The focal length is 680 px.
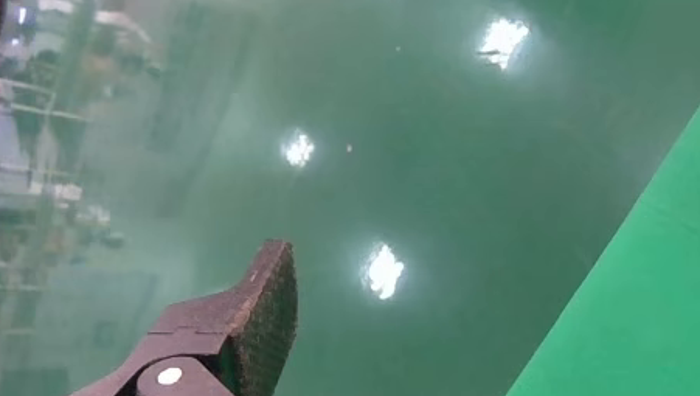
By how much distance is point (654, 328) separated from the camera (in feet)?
0.915

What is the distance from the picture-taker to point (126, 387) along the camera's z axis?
0.369ft

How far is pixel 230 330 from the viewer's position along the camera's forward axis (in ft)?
0.407

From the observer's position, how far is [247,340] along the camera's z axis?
0.421 ft
